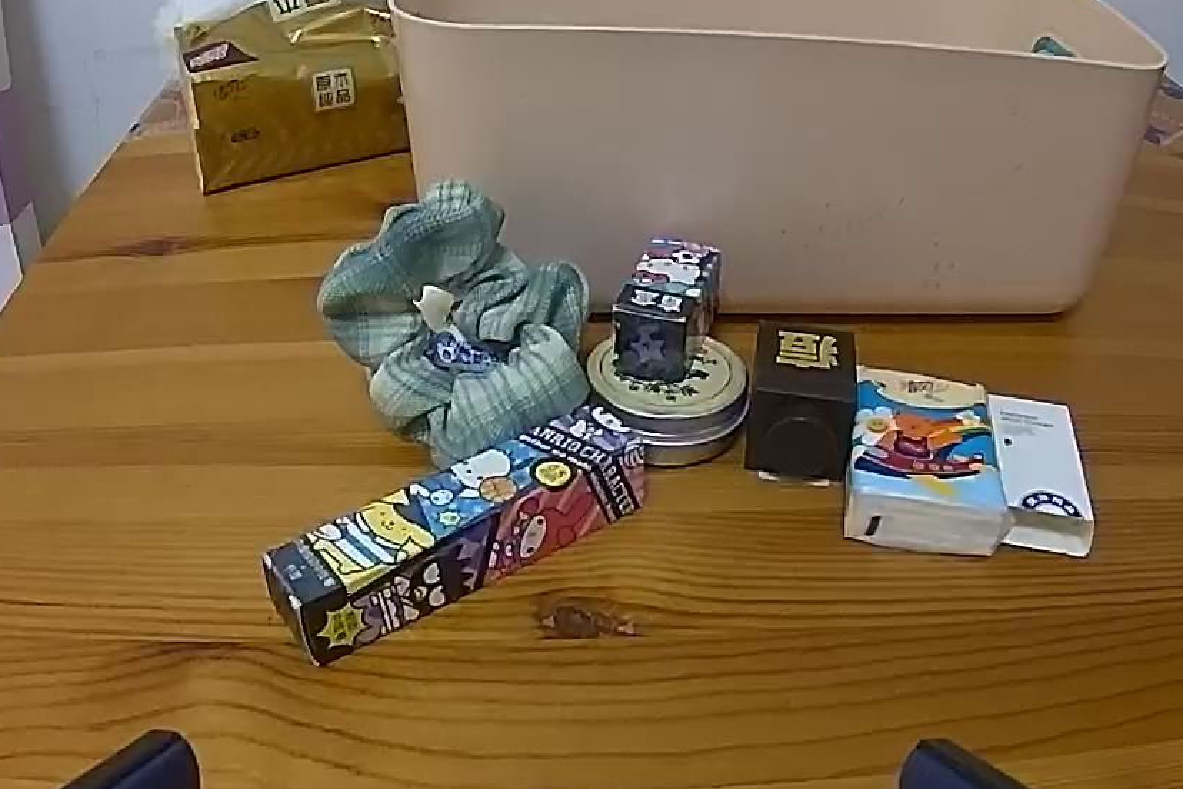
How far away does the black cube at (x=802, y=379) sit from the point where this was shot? Approximately 0.327 m.
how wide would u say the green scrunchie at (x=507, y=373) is 0.069 m
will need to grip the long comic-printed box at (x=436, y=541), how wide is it Around 0.034 m, I'd say.
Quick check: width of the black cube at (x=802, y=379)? Probably around 0.032 m.
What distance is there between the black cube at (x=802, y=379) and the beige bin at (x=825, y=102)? Just about 0.095 m.
